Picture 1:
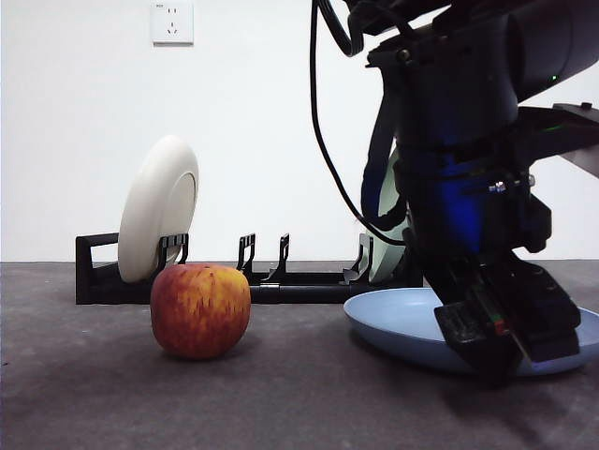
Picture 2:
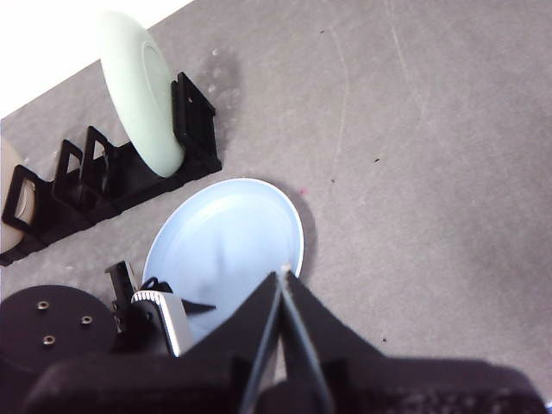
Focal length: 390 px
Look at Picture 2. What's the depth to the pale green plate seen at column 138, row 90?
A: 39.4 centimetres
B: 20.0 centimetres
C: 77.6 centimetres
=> A
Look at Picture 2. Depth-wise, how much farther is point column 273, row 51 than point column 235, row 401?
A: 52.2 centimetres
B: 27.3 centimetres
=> A
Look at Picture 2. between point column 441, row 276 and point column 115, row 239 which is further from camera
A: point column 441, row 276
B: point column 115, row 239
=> B
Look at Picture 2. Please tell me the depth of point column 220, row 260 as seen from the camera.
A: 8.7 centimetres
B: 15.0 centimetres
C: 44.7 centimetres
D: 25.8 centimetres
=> C
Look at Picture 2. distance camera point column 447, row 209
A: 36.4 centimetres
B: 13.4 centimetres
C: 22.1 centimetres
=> A
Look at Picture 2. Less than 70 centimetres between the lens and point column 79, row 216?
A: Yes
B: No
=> A
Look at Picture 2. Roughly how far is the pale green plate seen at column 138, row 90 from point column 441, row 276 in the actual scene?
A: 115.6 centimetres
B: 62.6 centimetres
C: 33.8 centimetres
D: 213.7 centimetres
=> C
